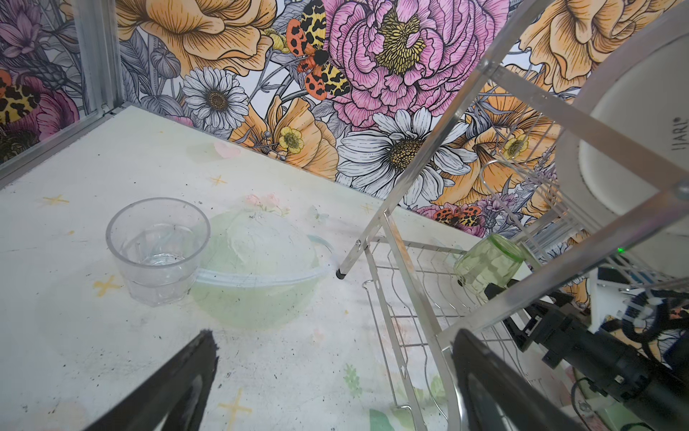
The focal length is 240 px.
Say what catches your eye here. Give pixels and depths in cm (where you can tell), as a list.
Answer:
- clear glass (159,250)
- upturned pale bowl (257,276): 34.8 cm

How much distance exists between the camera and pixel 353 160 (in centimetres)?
60.1

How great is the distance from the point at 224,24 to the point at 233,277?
1.339 feet

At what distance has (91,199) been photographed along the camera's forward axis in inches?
12.59

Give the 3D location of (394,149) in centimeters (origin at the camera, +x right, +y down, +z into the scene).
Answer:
(14.1, -13.0, 58.4)

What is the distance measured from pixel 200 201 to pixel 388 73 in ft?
1.353

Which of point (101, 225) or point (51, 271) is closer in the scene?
point (51, 271)

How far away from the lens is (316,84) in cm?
49.2

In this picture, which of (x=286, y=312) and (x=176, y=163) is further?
(x=176, y=163)

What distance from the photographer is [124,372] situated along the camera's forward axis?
0.745 ft

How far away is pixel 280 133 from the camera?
55.6 centimetres

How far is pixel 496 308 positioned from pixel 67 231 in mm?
447

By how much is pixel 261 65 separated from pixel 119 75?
0.276m

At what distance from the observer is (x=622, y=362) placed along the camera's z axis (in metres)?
0.266

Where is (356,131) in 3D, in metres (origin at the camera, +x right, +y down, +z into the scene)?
(0.048, -0.163, 0.554)

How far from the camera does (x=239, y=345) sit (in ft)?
0.926

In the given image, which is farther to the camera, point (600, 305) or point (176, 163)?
point (176, 163)

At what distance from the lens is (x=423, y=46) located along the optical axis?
455mm
